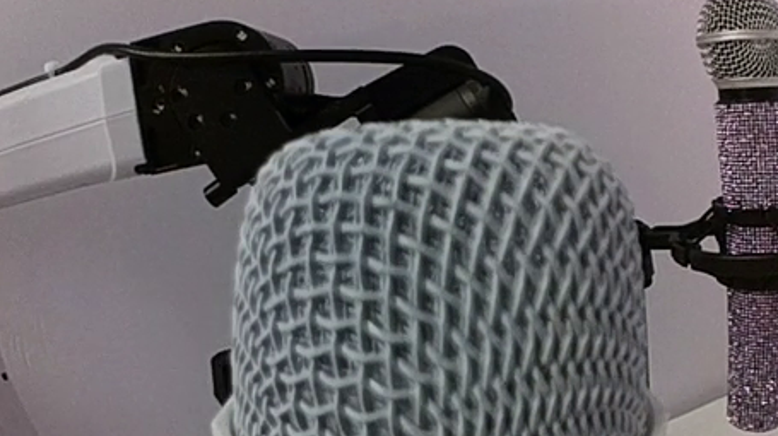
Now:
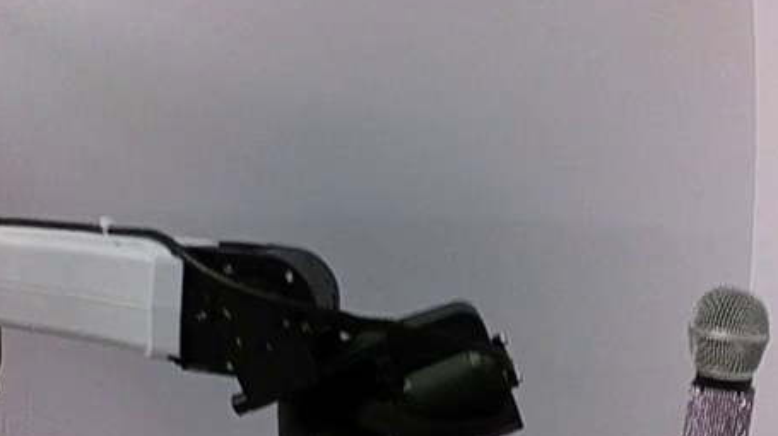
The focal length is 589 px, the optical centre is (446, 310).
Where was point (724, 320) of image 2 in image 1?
[733, 17]
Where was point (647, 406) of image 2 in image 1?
[686, 188]
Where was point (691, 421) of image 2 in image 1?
[725, 148]
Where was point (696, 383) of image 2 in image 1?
[721, 102]
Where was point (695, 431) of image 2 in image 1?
[731, 158]
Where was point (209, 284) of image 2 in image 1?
moved
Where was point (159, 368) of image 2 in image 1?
[160, 249]
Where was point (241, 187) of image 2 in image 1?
hidden
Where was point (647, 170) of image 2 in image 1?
out of view
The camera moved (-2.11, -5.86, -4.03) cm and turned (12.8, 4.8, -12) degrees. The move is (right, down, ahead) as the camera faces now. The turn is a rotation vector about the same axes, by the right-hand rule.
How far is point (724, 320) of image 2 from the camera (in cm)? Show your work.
In image 1: (733, 17)
Lens distortion: too large to triangulate
Depth ≈ 30.7 cm
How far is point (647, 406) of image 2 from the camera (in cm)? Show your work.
In image 1: (686, 188)
Lens distortion: too large to triangulate
Depth ≈ 67.6 cm
